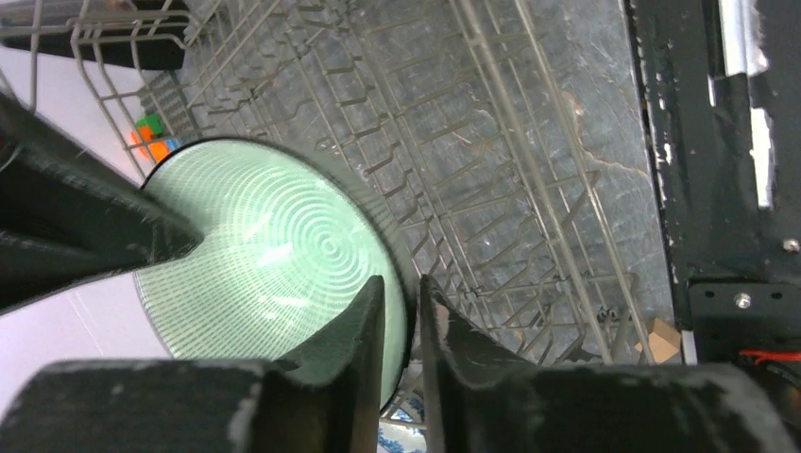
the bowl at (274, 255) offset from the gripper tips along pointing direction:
2.0 cm
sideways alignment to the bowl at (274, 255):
5.4 cm to the left
